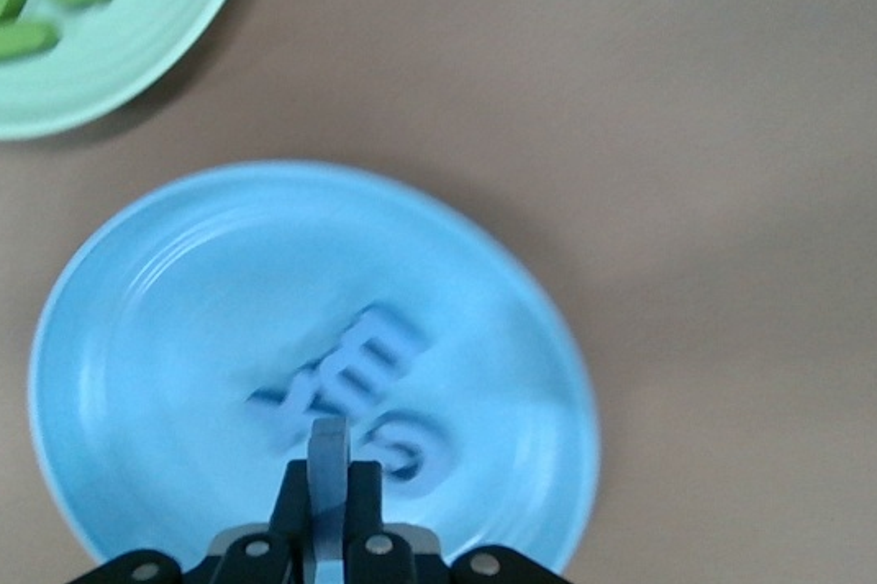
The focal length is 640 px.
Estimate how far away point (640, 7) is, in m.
0.191
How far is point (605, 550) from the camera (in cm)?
24.0
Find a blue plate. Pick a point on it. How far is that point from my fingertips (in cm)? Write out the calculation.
Where the fingertips would meet: at (334, 492), depth ≈ 16.4 cm
Blue plate: at (261, 299), depth ≈ 22.5 cm
Ahead = object depth - fingertip depth = 22.5 - 16.4 = 6.1 cm
Right of the fingertips ≈ -3.0 cm
Down from the fingertips ≈ -4.6 cm
Straight-line distance = √(ahead² + right² + down²) = √(6.1² + (-3.0)² + (-4.6)²) = 8.2 cm
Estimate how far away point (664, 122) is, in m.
0.199
